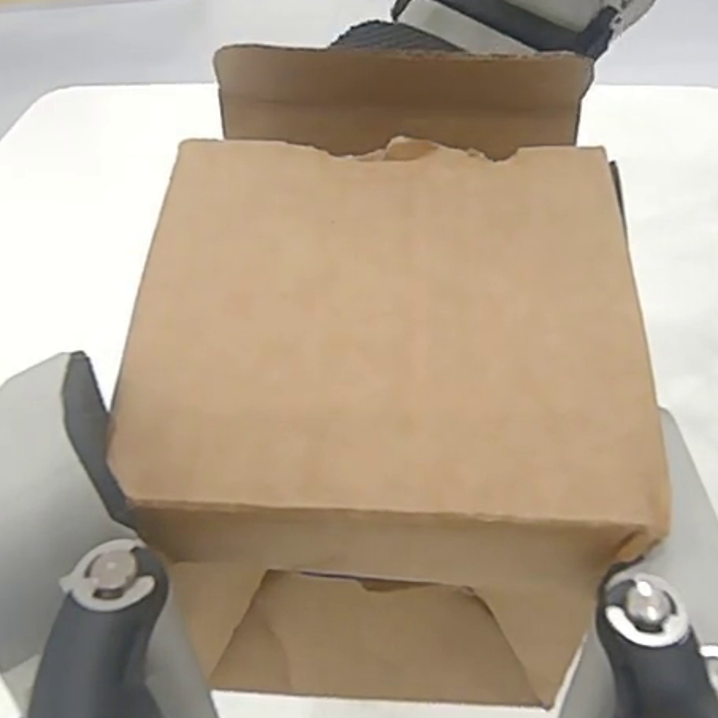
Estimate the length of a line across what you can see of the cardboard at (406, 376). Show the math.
Real size: about 7.8 cm
Endpoints: (123, 368), (652, 384)
Size in pixels = sqrt((652 - 123)^2 + (384 - 368)^2) = 529 px
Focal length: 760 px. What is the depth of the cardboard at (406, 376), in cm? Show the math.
Depth = focal length * real size / size in pixels = 760 * 7.8 / 529 = 11.2 cm
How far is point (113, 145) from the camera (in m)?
0.58
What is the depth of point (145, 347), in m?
0.11
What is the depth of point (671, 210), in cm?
48.8
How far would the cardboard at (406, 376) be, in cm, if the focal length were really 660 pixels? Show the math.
Depth = focal length * real size / size in pixels = 660 * 7.8 / 529 = 9.7 cm
